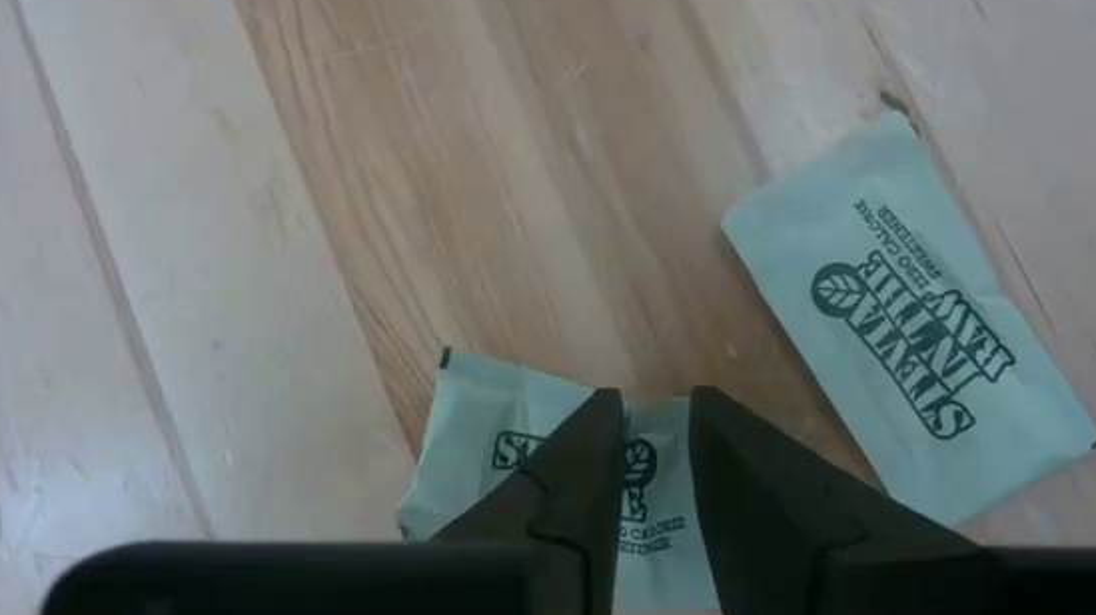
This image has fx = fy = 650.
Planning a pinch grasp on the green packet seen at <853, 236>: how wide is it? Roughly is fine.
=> 0.03 m
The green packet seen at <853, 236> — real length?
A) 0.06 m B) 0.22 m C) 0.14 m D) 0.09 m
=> A) 0.06 m
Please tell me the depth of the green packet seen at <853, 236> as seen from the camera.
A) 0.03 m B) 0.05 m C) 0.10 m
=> C) 0.10 m
